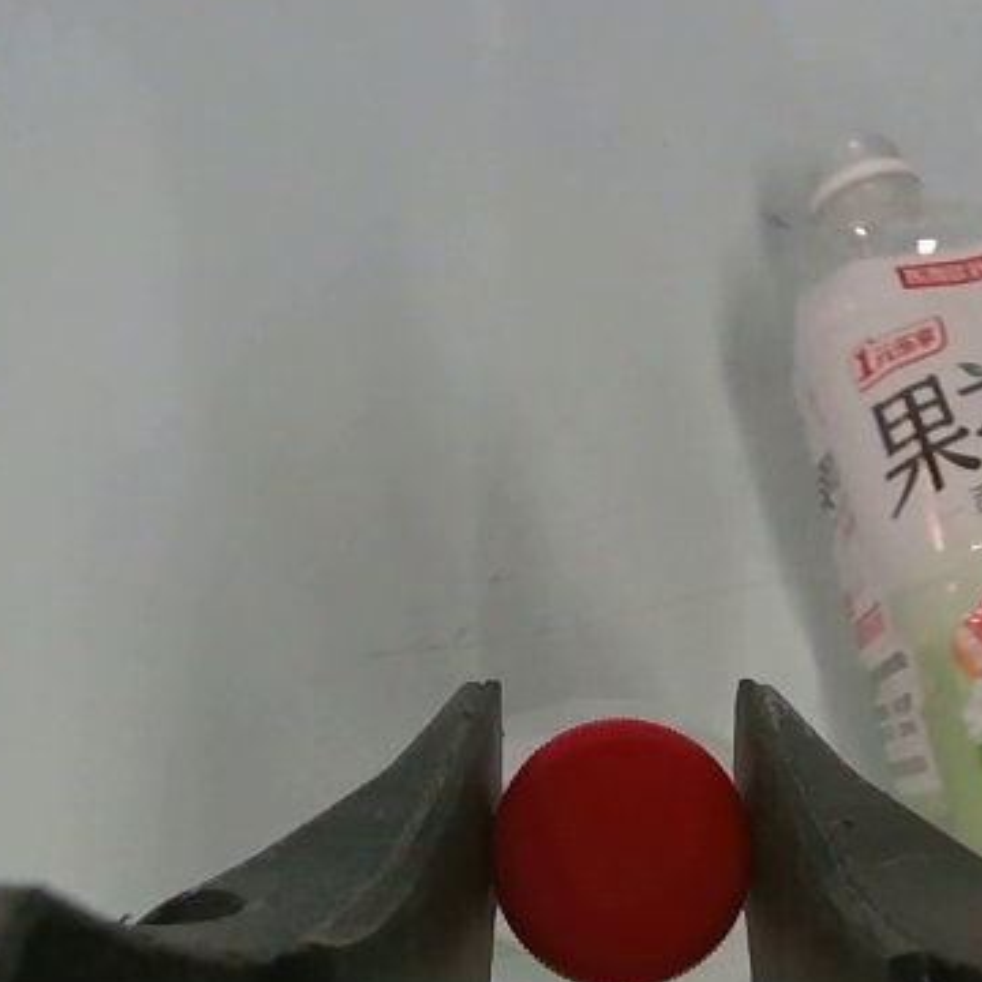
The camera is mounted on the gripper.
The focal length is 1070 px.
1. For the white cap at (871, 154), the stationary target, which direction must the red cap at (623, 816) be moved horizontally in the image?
Right.
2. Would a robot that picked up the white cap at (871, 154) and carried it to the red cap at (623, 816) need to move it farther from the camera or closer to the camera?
Closer.
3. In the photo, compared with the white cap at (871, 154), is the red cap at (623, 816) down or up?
Down.
